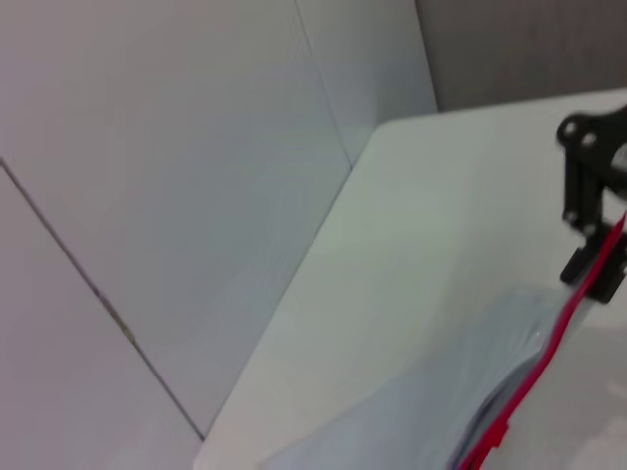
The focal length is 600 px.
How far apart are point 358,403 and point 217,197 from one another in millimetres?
201

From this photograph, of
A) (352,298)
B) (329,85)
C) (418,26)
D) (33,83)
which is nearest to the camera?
(33,83)

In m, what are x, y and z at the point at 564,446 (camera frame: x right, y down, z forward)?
(0.160, 0.130, 0.374)

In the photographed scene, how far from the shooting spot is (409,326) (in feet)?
1.638

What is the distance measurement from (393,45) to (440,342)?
54.1 centimetres

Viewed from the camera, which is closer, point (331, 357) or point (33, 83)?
point (33, 83)

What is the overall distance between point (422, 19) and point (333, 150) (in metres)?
0.403

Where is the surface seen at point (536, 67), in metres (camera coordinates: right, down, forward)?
(0.363, -0.270, 0.953)

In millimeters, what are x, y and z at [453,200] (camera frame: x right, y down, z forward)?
(152, -39, 621)

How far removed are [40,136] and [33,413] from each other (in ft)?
0.525

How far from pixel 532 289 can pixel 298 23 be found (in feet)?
1.178

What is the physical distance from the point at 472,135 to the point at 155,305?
0.449 metres

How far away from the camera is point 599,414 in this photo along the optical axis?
382mm

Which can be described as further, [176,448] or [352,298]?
[352,298]

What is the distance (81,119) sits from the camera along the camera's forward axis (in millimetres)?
378

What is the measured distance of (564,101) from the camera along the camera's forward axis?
69.9 cm

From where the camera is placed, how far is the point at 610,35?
0.880m

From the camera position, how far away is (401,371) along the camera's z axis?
464 mm

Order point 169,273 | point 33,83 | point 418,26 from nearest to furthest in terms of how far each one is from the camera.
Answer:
point 33,83 < point 169,273 < point 418,26

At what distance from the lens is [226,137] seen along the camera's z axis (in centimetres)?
51.2

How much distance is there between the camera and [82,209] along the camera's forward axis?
1.236ft

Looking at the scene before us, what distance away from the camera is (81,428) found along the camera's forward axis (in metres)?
0.374
